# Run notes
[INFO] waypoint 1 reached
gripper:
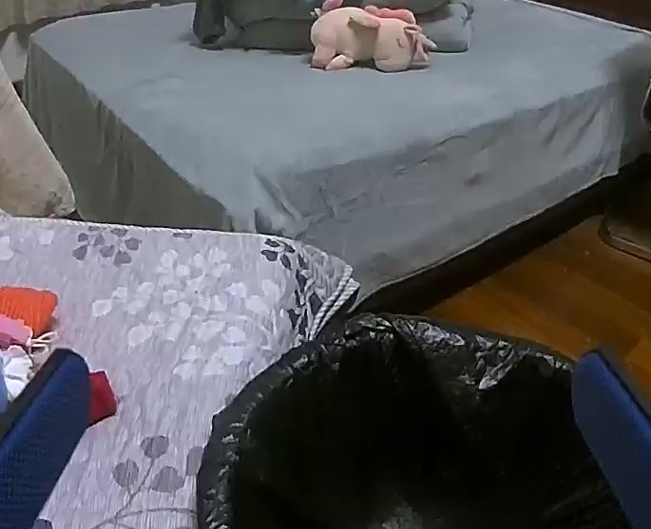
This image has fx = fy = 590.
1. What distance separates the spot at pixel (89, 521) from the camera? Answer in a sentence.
The spot at pixel (89, 521) appears at a camera distance of 35.2 centimetres.
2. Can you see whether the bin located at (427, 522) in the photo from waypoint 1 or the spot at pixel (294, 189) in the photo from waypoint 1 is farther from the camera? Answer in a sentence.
Comparing the spot at pixel (294, 189) in the photo from waypoint 1 and the bin located at (427, 522) in the photo from waypoint 1, the more distant object is the spot at pixel (294, 189) in the photo from waypoint 1.
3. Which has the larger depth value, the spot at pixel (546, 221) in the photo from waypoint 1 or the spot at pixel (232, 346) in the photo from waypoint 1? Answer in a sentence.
Of the spot at pixel (546, 221) in the photo from waypoint 1 and the spot at pixel (232, 346) in the photo from waypoint 1, the more remote from the camera is the spot at pixel (546, 221) in the photo from waypoint 1.
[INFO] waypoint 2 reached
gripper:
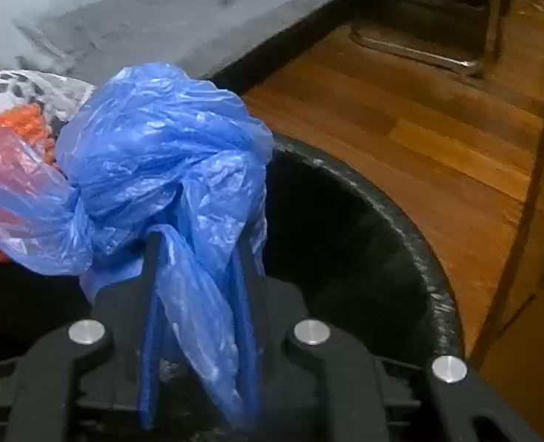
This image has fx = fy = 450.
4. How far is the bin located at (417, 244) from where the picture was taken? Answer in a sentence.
The distance from the camera to the bin located at (417, 244) is 27.6 centimetres.
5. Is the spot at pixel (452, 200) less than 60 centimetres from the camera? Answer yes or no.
No.
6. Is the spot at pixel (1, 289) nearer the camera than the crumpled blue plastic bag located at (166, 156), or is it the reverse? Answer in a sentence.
Between the spot at pixel (1, 289) and the crumpled blue plastic bag located at (166, 156), the one closer to the camera is the crumpled blue plastic bag located at (166, 156).
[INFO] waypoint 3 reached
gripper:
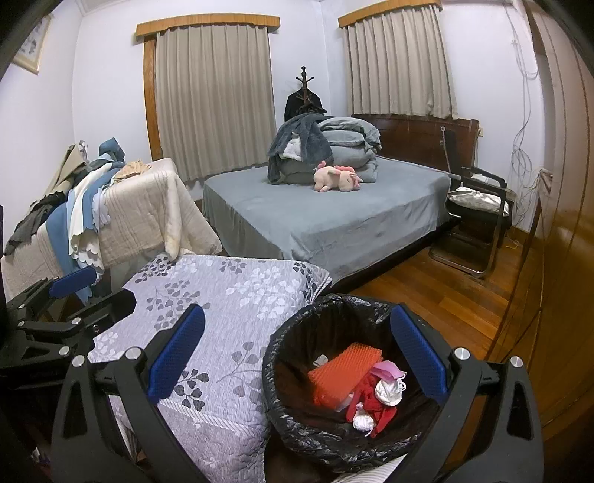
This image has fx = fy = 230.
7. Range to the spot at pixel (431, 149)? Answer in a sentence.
The scene depth at the spot at pixel (431, 149) is 191.9 centimetres.
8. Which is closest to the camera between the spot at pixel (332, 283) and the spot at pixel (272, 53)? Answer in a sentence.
Looking at the spot at pixel (332, 283) and the spot at pixel (272, 53), what sits nearer the lens is the spot at pixel (332, 283).
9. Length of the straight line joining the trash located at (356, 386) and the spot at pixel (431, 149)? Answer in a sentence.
The trash located at (356, 386) and the spot at pixel (431, 149) sit about 236.3 centimetres from each other.
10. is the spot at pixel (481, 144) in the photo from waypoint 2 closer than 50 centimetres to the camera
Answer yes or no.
No.
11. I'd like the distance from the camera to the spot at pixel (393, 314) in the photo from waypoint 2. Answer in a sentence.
The distance from the camera to the spot at pixel (393, 314) in the photo from waypoint 2 is 27.5 centimetres.
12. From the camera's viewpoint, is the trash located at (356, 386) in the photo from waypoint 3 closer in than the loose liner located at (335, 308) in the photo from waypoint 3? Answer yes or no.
Yes.
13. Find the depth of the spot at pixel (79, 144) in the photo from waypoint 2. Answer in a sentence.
From the lens, the spot at pixel (79, 144) in the photo from waypoint 2 is about 12.3 centimetres away.
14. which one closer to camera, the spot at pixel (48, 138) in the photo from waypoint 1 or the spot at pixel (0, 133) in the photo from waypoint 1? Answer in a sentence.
Depth-wise, of the spot at pixel (48, 138) in the photo from waypoint 1 and the spot at pixel (0, 133) in the photo from waypoint 1, the nearer is the spot at pixel (0, 133) in the photo from waypoint 1.
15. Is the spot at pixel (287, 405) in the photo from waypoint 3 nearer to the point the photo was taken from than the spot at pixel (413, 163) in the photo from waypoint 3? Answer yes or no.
Yes.
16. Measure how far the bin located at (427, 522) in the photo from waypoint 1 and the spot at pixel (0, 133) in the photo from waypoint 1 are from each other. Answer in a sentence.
The distance of the bin located at (427, 522) in the photo from waypoint 1 from the spot at pixel (0, 133) in the photo from waypoint 1 is about 75.2 centimetres.
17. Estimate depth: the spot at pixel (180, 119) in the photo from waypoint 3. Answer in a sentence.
The camera is separated from the spot at pixel (180, 119) in the photo from waypoint 3 by 204.1 centimetres.
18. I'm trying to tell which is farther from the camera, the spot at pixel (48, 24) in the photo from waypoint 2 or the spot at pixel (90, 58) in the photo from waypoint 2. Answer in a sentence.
Between the spot at pixel (48, 24) in the photo from waypoint 2 and the spot at pixel (90, 58) in the photo from waypoint 2, the greater distance from the camera belongs to the spot at pixel (90, 58) in the photo from waypoint 2.
